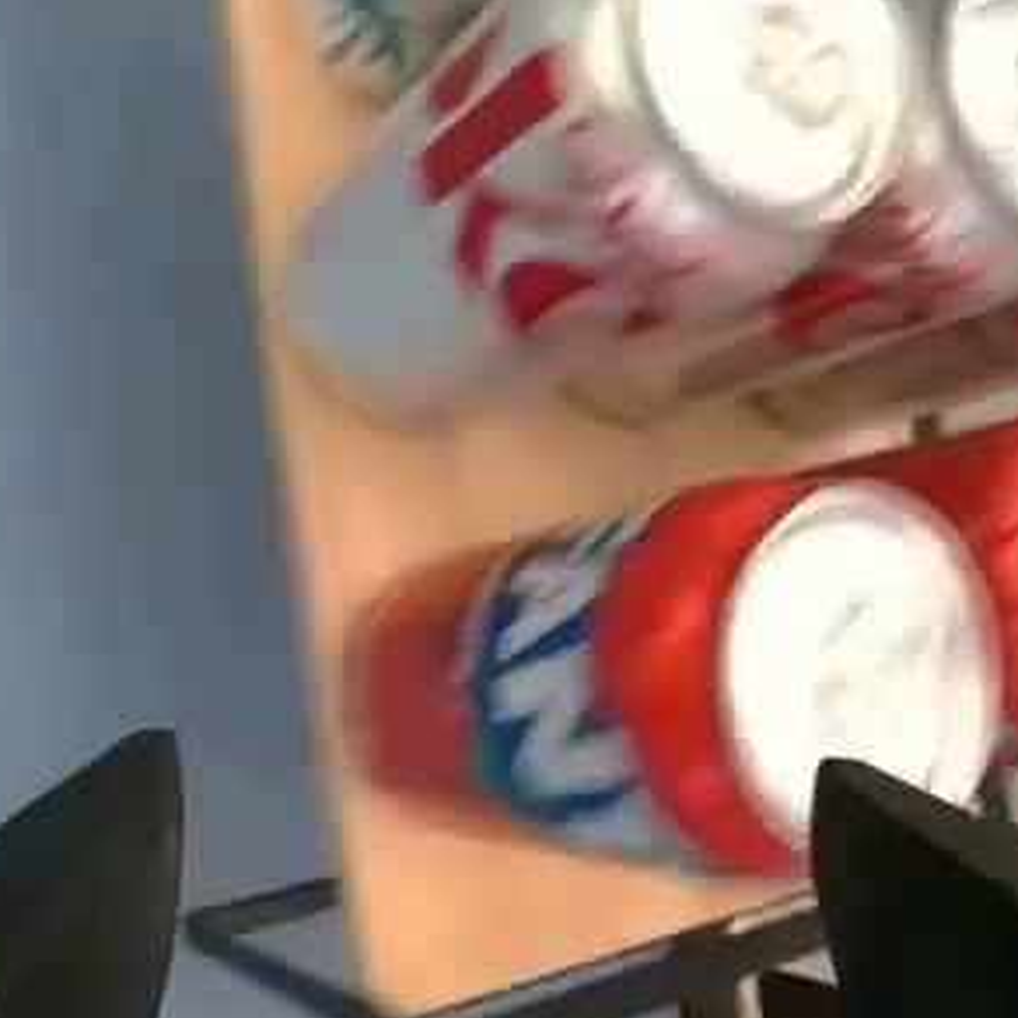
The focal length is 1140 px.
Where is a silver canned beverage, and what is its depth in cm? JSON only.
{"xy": [645, 134], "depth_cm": 15.9}
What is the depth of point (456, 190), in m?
0.19
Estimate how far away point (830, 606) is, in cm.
17.3
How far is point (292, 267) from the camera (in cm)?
24.0
